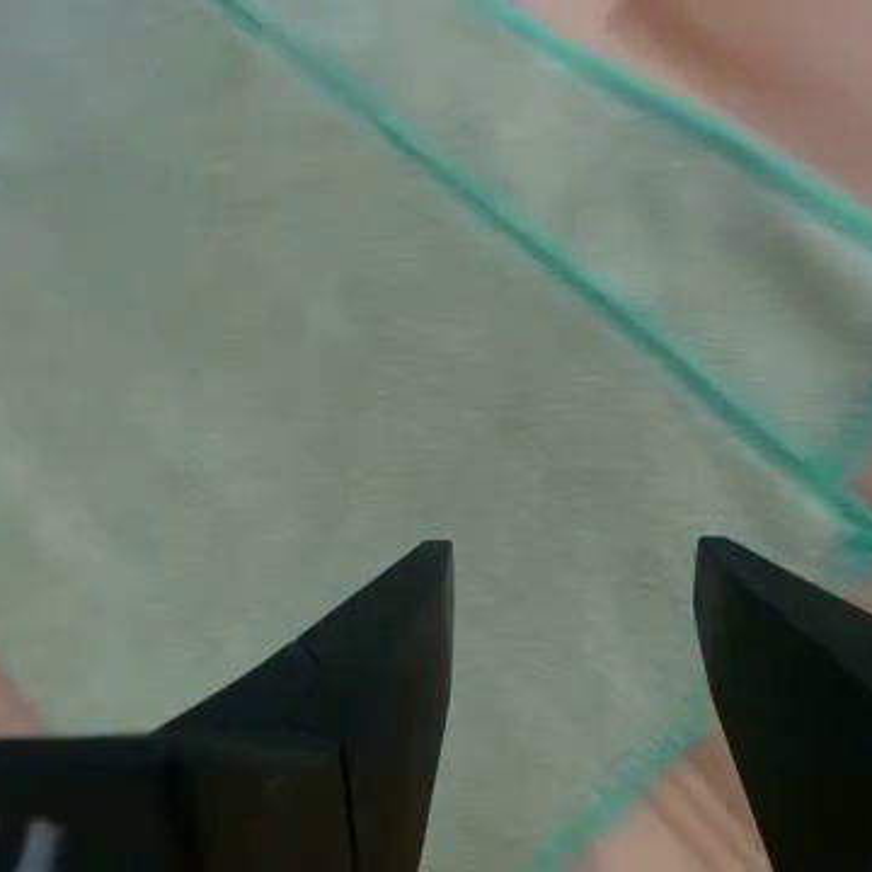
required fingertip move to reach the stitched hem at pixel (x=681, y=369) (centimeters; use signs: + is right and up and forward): (2.6, 1.1, 6.5)
